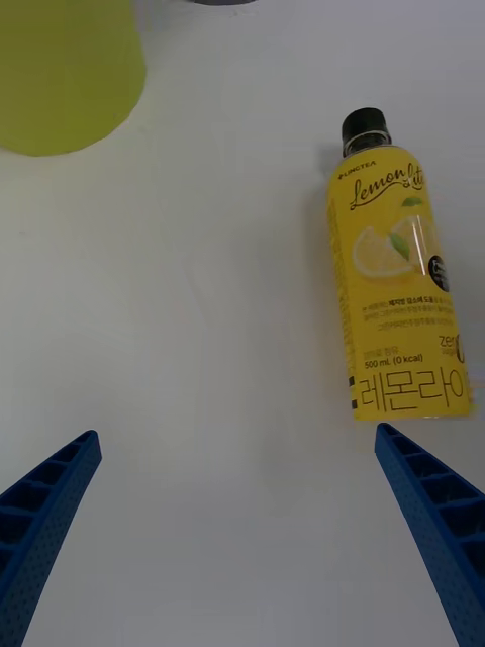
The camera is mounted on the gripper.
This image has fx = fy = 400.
**Question:** Need the farther of the point at 143,328 and the point at 413,98 from the camera.
[A] the point at 143,328 [B] the point at 413,98
**Answer:** [B]

**Question:** Need the farther of the point at 259,245 and the point at 294,528 from the camera.
[A] the point at 259,245 [B] the point at 294,528
**Answer:** [A]

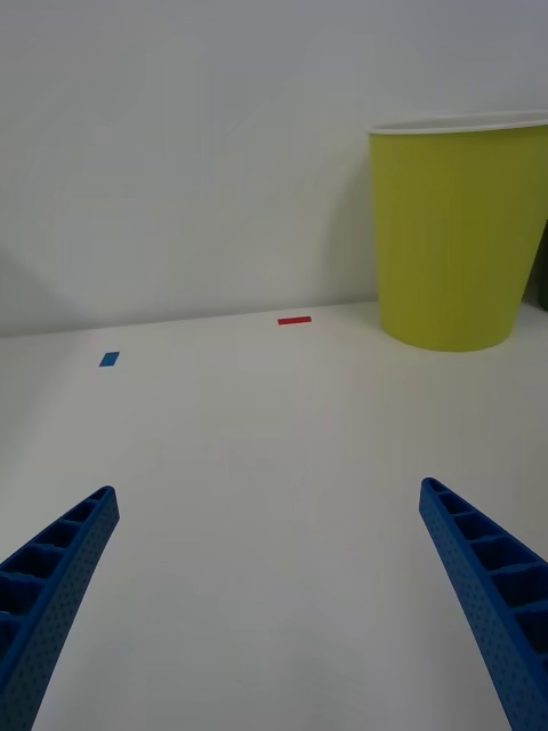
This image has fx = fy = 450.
**Question:** Need the farther of the point at 182,276 and the point at 180,370 from the camera.
[A] the point at 180,370 [B] the point at 182,276
**Answer:** [B]

**Question:** Need the farther of the point at 55,125 and the point at 306,604 from the camera.
[A] the point at 306,604 [B] the point at 55,125
**Answer:** [B]

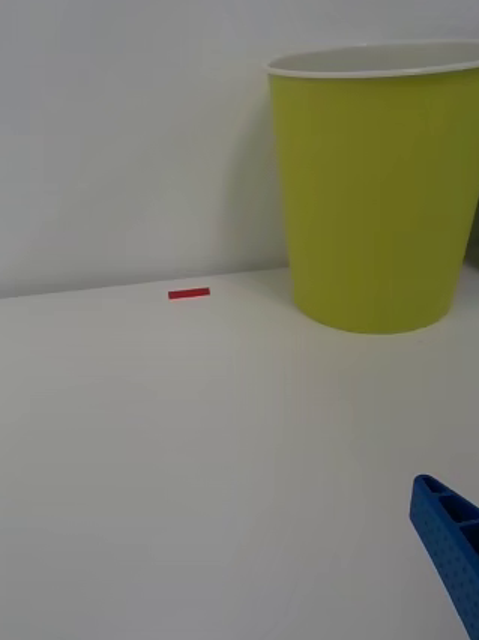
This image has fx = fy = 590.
**Question:** Need the farther of the point at 443,621 and the point at 371,230 from the camera.
[A] the point at 443,621 [B] the point at 371,230
**Answer:** [B]

**Question:** Need the farther of the point at 32,616 and the point at 56,191 from the camera.
[A] the point at 32,616 [B] the point at 56,191
**Answer:** [B]

